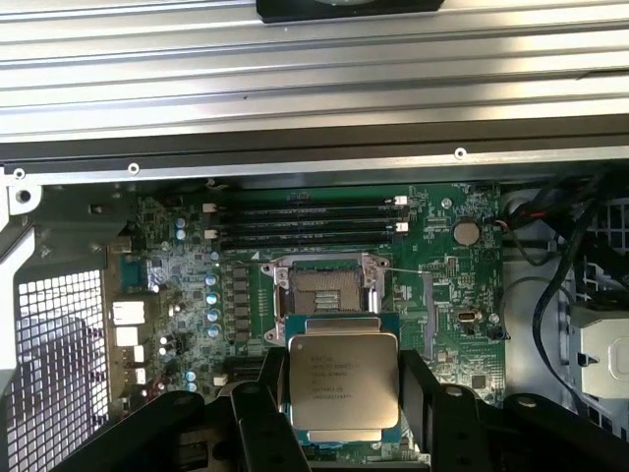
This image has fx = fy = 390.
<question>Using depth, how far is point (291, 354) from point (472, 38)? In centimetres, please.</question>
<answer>32.4 centimetres.</answer>
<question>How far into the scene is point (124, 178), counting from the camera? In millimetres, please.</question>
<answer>165 millimetres.</answer>
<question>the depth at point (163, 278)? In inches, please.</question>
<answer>12.5 inches.</answer>
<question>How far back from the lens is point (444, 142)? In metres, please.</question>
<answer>0.161 metres.</answer>
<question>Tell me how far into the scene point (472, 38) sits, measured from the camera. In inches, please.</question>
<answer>13.0 inches.</answer>
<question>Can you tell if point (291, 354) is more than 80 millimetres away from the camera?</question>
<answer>Yep.</answer>
